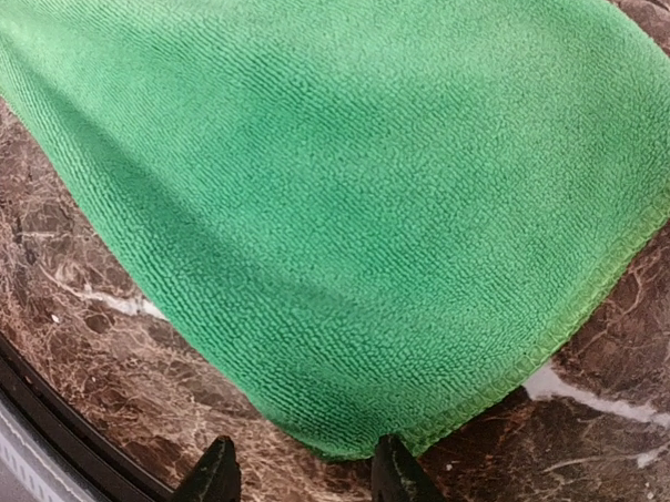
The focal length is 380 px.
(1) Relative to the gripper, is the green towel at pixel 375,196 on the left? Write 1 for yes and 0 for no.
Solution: 0
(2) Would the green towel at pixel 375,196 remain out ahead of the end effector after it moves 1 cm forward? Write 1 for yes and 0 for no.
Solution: 1
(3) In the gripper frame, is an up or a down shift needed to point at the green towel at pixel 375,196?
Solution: up
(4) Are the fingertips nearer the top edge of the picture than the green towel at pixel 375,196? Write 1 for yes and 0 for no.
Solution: 0
